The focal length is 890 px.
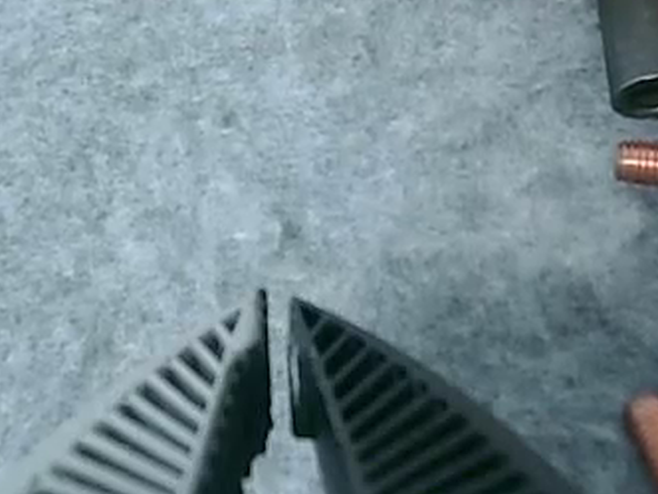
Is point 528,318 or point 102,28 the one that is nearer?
point 528,318

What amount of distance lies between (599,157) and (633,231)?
17 millimetres

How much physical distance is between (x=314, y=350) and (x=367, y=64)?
0.308 feet

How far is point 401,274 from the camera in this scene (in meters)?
0.178

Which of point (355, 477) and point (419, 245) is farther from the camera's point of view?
point (419, 245)

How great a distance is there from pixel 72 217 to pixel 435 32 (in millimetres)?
90

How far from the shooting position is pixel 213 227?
191 millimetres

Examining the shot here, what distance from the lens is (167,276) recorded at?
0.189 m

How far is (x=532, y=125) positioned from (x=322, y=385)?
3.67 inches

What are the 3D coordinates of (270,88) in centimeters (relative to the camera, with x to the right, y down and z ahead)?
(-1.3, -3.6, 19.9)

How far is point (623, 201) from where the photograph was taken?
6.83 inches

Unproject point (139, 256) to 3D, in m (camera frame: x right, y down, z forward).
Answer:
(-0.040, 0.002, 0.192)

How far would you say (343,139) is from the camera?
19.1 cm

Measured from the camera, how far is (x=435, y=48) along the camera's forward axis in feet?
0.635

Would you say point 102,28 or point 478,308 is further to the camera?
point 102,28

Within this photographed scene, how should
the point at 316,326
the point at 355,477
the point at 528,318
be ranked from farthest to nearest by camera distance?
1. the point at 528,318
2. the point at 316,326
3. the point at 355,477

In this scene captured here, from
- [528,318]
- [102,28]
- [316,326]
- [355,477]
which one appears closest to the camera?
[355,477]

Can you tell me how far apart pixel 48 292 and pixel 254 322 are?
0.287 ft

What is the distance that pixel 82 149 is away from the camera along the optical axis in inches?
8.04

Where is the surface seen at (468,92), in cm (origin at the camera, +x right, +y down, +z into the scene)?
(3.0, -3.3, 18.8)

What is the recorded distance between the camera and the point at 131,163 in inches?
7.88

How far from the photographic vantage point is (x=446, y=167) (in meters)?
0.184

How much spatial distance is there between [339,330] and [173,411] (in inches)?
1.18
